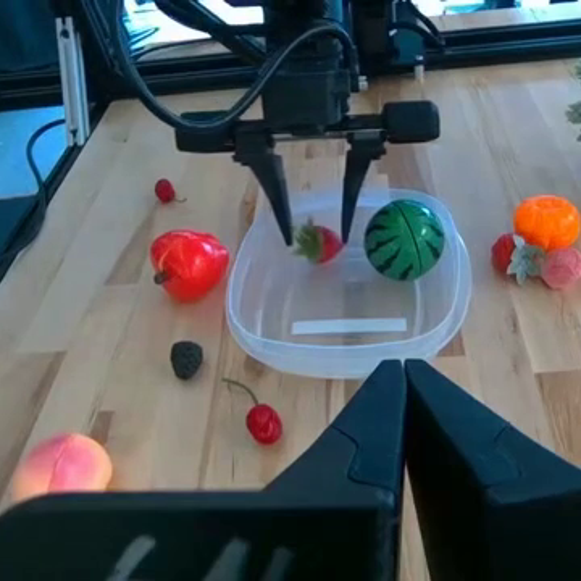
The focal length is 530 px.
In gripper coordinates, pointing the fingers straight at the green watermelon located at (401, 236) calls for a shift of 1.9 cm right and 4.0 cm down.
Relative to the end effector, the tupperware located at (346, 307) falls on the left.
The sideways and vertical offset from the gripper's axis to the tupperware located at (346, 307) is 2.2 cm left and 10.4 cm down.
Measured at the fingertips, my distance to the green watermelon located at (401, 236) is 27.9 cm.
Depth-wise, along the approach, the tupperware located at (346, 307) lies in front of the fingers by 29.6 cm.
